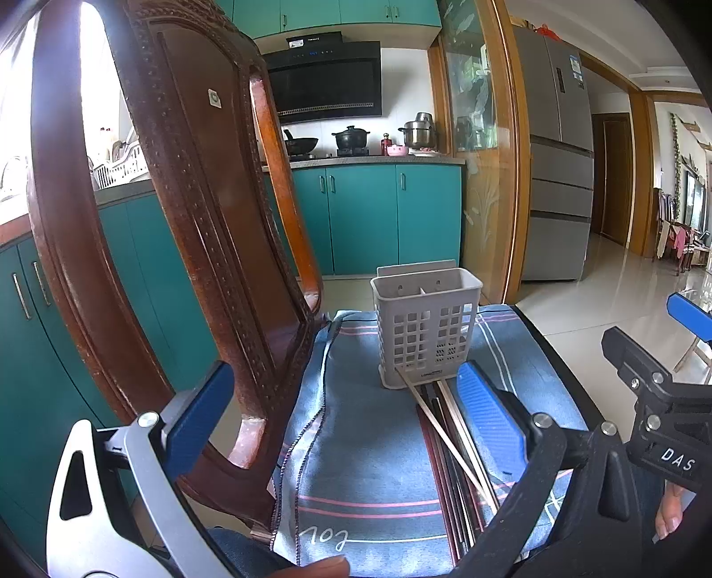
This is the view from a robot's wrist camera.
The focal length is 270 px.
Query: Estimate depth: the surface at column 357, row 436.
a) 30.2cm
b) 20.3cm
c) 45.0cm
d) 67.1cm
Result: a
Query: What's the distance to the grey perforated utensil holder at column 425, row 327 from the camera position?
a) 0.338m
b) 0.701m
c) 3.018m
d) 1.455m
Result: a
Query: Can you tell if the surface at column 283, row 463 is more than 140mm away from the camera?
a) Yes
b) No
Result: a
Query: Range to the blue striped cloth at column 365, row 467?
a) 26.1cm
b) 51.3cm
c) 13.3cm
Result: a
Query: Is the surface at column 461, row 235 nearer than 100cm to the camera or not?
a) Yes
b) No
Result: b
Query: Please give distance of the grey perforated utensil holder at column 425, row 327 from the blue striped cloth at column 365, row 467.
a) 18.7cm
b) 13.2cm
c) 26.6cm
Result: a
